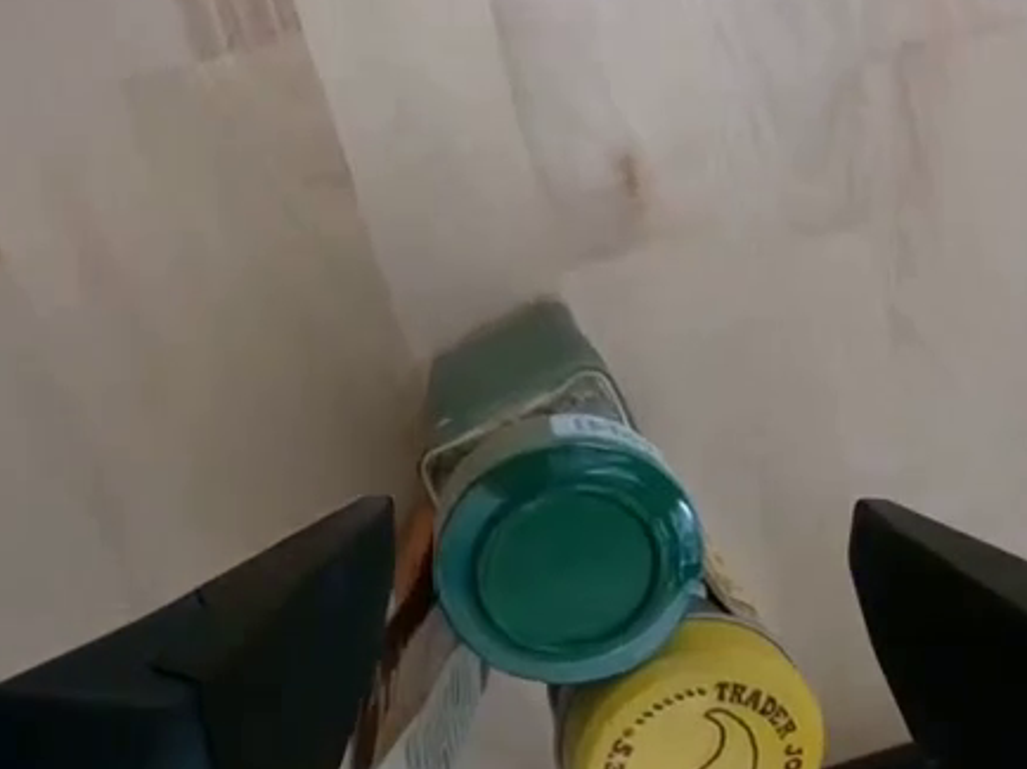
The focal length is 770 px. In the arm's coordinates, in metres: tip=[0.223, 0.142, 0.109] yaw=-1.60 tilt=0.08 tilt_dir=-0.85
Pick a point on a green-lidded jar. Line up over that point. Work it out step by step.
Green-lidded jar: pixel (566, 552)
Going straight down, the gripper lands at: (617, 490)
Error right in the picture ≈ -0.009 m
Error up in the picture ≈ -0.010 m
Picture right, in the arm's axes = (cos(yaw), sin(yaw)) = (cos(-1.60), sin(-1.60)) = (-0.029, -1.000)
Picture up, in the arm's axes = (-sin(yaw), cos(yaw)) = (1.000, -0.029)
Move = error right · picture right + error up · picture up = -0.009 · (-0.029, -1.000) + (-0.010) · (1.000, -0.029) = (-0.010, 0.009) m
New position = tip + move = (0.223, 0.142) + (-0.010, 0.009) = (0.213, 0.151) m
Length of the move = √((-0.010)² + 0.009²) = 0.013 m
Already lined up (within 0.02 m)? 0.013 < 0.02, so yes
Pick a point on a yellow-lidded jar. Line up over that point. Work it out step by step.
Yellow-lidded jar: pixel (689, 722)
Going straight down, the gripper lands at: (617, 490)
Error right in the picture ≈ 0.013 m
Error up in the picture ≈ -0.045 m
Picture right, in the arm's axes = (cos(yaw), sin(yaw)) = (cos(-1.60), sin(-1.60)) = (-0.029, -1.000)
Picture up, in the arm's axes = (-sin(yaw), cos(yaw)) = (1.000, -0.029)
Move = error right · picture right + error up · picture up = 0.013 · (-0.029, -1.000) + (-0.045) · (1.000, -0.029) = (-0.045, -0.012) m
New position = tip + move = (0.223, 0.142) + (-0.045, -0.012) = (0.178, 0.130) m
Length of the move = √((-0.045)² + (-0.012)²) = 0.047 m
Already lined up (within 0.02 m)? 0.047 ≥ 0.02, so no
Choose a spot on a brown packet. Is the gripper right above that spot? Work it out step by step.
Brown packet: pixel (410, 673)
Going straight down, the gripper lands at: (617, 490)
Error right in the picture ≈ -0.037 m
Error up in the picture ≈ -0.046 m
Picture right, in the arm's axes = (cos(yaw), sin(yaw)) = (cos(-1.60), sin(-1.60)) = (-0.029, -1.000)
Picture up, in the arm's axes = (-sin(yaw), cos(yaw)) = (1.000, -0.029)
Move = error right · picture right + error up · picture up = -0.037 · (-0.029, -1.000) + (-0.046) · (1.000, -0.029) = (-0.045, 0.038) m
New position = tip + move = (0.223, 0.142) + (-0.045, 0.038) = (0.178, 0.180) m
Length of the move = √((-0.045)² + 0.038²) = 0.059 m
Lined up (within 0.02 m)? 0.059 ≥ 0.02, so no
